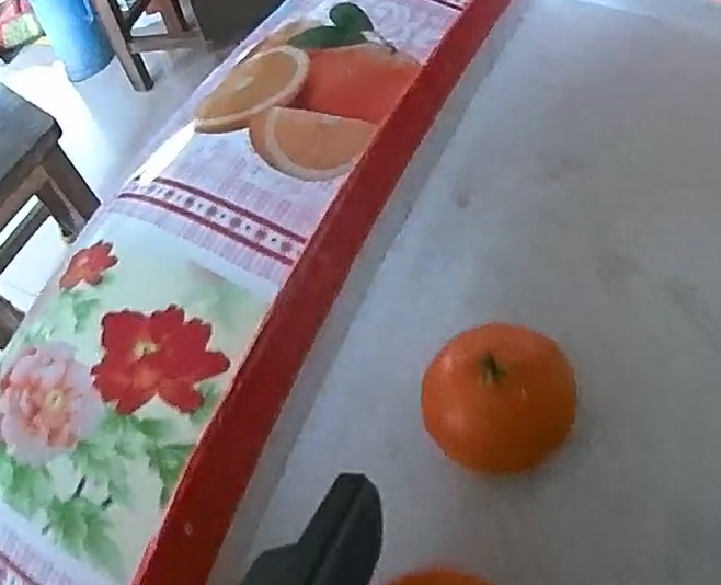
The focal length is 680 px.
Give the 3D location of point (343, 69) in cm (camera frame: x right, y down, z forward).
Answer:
(-0.9, -7.6, 22.5)

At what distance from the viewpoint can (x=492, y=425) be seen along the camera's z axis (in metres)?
0.131

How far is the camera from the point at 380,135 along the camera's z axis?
0.174m

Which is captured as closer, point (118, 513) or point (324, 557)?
point (324, 557)

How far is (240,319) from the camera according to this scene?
0.606ft

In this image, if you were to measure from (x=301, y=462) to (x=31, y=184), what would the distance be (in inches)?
28.36

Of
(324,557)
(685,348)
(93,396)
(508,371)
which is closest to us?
(324,557)

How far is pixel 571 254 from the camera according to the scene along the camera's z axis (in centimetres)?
17.5

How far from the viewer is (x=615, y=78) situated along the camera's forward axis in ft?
0.682

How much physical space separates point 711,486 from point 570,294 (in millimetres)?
62

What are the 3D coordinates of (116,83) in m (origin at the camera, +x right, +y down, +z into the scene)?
(-0.630, -0.501, 1.547)

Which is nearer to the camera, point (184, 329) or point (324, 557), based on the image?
point (324, 557)

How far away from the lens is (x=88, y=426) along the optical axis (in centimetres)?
17.5

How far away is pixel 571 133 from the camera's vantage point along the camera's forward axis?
19.8 centimetres

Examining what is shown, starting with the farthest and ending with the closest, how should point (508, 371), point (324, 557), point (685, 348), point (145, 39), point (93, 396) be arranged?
point (145, 39) → point (93, 396) → point (685, 348) → point (508, 371) → point (324, 557)

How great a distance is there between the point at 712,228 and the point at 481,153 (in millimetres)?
73

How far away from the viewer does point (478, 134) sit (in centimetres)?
20.4

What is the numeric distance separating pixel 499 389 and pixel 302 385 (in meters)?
0.054

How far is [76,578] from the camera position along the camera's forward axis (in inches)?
6.07

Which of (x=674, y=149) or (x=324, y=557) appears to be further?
(x=674, y=149)

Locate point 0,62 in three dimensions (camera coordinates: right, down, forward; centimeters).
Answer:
(-115.1, -67.6, 177.6)

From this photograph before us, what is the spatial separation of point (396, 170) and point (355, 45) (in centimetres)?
7.5

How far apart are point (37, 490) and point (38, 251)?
1.200 m
